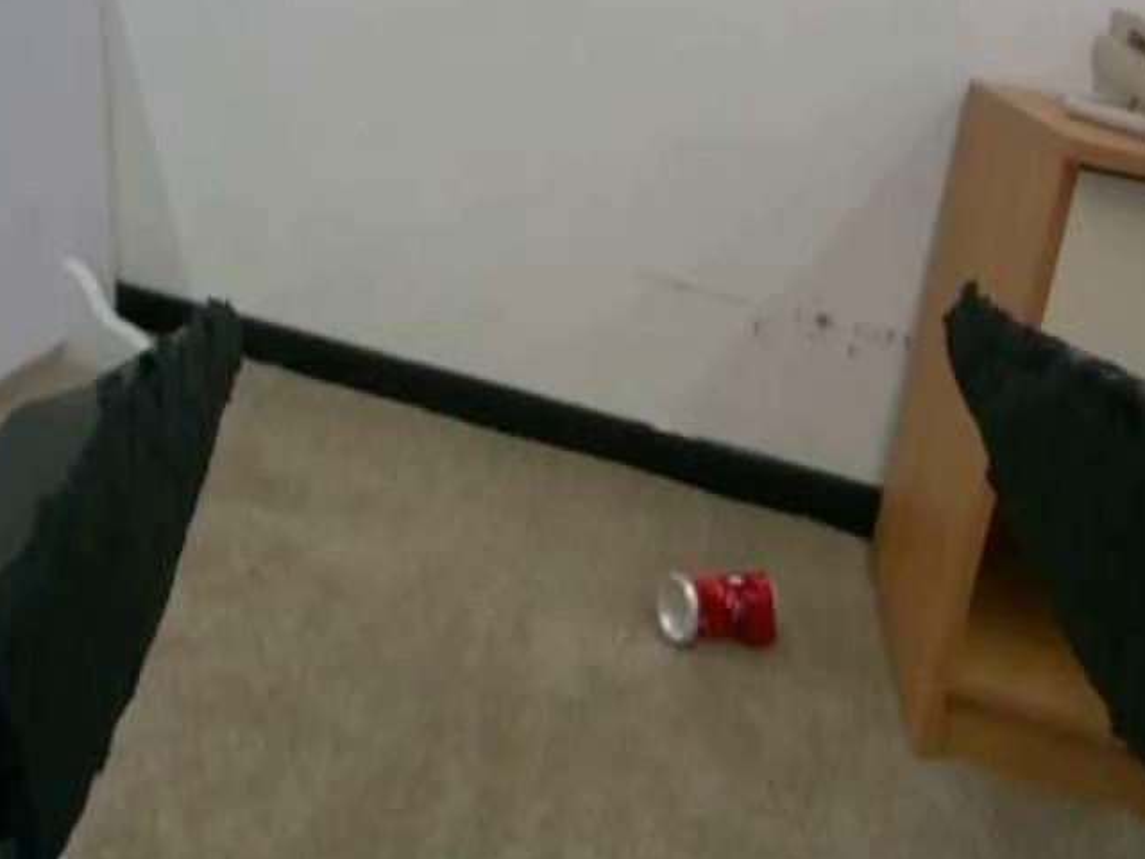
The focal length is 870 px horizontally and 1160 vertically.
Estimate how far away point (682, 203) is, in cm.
105.1
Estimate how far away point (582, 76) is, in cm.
104.3
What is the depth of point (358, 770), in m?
0.715
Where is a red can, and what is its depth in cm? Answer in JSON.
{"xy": [721, 611], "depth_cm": 88.6}
